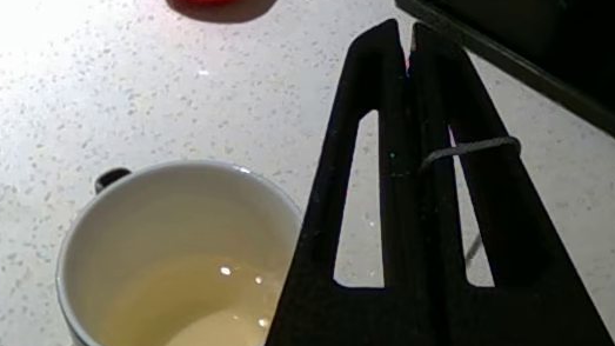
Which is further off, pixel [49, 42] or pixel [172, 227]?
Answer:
pixel [49, 42]
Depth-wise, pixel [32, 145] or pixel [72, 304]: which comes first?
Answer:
pixel [72, 304]
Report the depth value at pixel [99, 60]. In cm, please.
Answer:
48.1 centimetres
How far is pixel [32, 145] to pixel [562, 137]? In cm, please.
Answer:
30.8 centimetres
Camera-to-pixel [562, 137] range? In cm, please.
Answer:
45.3 centimetres
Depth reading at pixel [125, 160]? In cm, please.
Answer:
43.1 centimetres
